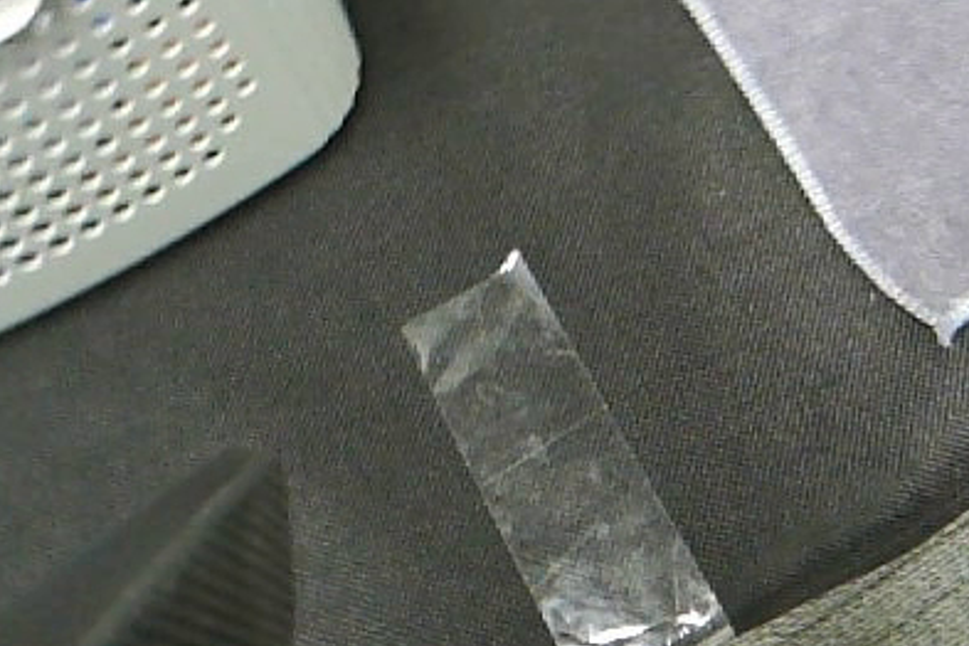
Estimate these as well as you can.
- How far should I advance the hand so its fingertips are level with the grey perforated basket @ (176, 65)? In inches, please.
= 9.3
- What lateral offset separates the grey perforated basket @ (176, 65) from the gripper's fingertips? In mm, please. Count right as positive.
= -127
